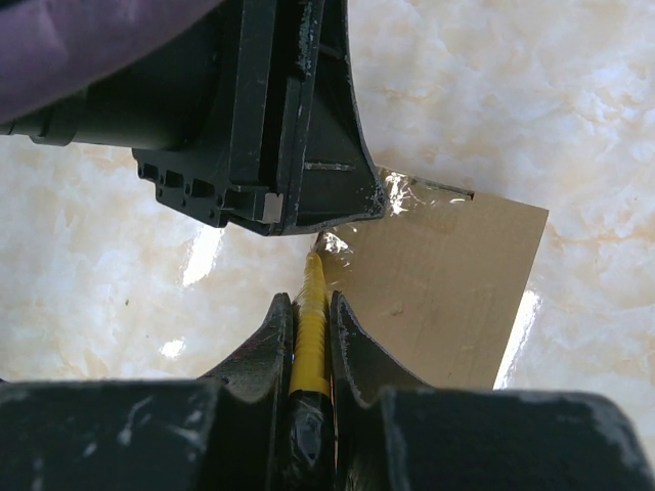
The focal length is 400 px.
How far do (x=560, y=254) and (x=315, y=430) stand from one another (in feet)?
0.71

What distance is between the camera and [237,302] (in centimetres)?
27.7

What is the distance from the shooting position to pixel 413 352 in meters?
0.20

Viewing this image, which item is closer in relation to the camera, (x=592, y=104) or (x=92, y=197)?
(x=592, y=104)

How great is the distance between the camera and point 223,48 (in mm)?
111

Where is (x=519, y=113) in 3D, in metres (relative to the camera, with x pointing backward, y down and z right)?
(-0.243, -0.083, 0.117)

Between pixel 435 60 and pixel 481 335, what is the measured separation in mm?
170

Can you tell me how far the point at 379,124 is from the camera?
258mm

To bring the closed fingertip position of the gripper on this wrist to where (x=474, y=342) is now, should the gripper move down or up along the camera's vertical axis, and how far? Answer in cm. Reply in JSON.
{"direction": "down", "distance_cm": 2.6}

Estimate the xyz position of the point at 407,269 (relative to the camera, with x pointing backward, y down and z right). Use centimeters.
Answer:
(-20.2, 1.0, 4.0)

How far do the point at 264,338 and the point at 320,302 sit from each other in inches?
1.35

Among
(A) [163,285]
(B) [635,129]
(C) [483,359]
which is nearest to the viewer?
(C) [483,359]

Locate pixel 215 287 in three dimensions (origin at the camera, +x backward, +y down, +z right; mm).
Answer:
(-279, 27, -78)

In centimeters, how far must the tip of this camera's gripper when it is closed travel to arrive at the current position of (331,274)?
5.5

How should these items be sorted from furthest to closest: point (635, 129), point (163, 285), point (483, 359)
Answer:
point (163, 285) > point (635, 129) > point (483, 359)

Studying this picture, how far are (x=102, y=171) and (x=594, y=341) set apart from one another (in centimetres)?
34.9

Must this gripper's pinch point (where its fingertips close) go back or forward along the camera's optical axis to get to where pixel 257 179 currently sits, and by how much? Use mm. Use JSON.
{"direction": "back", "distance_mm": 30}

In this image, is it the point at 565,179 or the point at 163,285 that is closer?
the point at 565,179

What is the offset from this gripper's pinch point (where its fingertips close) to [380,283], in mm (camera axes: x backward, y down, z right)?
(-53, -3, 30)

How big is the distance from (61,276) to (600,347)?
372mm

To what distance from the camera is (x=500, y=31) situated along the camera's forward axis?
0.24 m

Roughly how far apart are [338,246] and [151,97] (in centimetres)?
11.9

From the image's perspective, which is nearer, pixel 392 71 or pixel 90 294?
pixel 392 71

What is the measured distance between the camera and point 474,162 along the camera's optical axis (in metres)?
0.25

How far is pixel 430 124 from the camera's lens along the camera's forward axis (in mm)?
253

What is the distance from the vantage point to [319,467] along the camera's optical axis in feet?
0.26

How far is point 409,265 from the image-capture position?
20.2 cm
